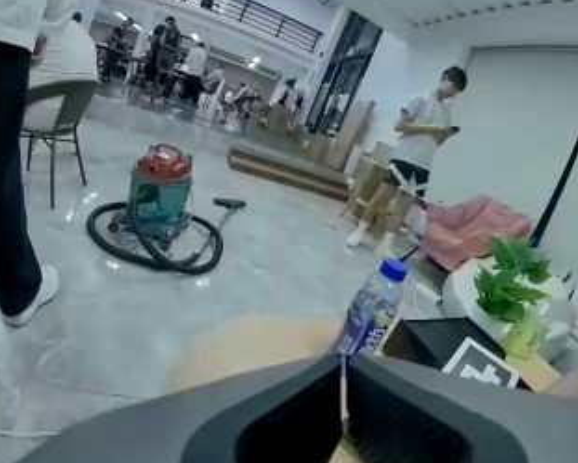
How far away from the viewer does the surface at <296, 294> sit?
56.6in
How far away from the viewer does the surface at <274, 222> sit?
88.2in
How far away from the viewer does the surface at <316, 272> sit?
67.9in
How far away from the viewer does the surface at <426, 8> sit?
106.3in
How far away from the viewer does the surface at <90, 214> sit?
54.2in
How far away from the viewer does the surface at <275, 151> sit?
156.3in
